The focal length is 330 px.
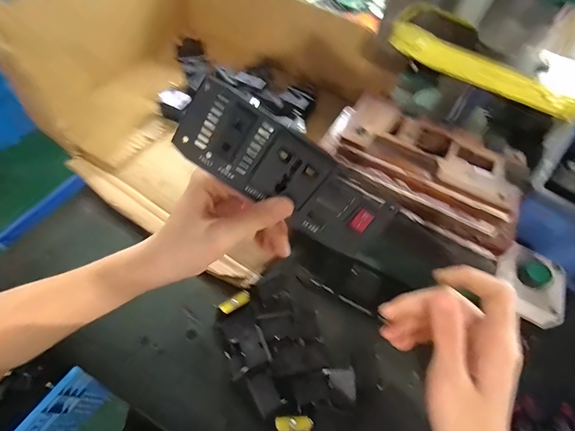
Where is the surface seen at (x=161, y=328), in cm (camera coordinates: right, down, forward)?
(-12.6, 11.2, 32.5)

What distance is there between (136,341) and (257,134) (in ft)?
0.793

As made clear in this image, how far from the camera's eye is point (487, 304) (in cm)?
21.3

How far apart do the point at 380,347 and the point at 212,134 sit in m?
0.263

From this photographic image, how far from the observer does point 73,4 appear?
0.478 metres

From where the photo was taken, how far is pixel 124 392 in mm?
299

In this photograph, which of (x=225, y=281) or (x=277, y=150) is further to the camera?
(x=225, y=281)

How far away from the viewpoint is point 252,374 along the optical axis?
12.03 inches

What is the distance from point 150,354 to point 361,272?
237mm

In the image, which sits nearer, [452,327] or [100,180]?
[452,327]

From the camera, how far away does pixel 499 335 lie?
20.3cm

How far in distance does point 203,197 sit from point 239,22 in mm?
738

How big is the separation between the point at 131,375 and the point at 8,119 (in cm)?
139.0

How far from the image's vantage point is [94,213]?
0.393m

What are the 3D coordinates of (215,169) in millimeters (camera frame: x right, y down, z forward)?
(-48, -30, 217)

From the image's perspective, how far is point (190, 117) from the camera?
202 millimetres

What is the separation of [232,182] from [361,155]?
0.164 metres

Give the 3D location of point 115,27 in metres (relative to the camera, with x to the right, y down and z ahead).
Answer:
(-0.303, -0.331, 0.577)

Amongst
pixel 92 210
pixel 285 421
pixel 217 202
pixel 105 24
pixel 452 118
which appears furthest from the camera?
pixel 105 24

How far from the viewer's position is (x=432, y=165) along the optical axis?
331 mm

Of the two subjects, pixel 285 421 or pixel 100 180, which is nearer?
pixel 285 421

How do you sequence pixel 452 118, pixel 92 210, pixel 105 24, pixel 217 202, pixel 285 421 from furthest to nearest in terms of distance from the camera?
pixel 105 24
pixel 452 118
pixel 92 210
pixel 285 421
pixel 217 202

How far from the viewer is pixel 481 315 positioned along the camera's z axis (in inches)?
8.53
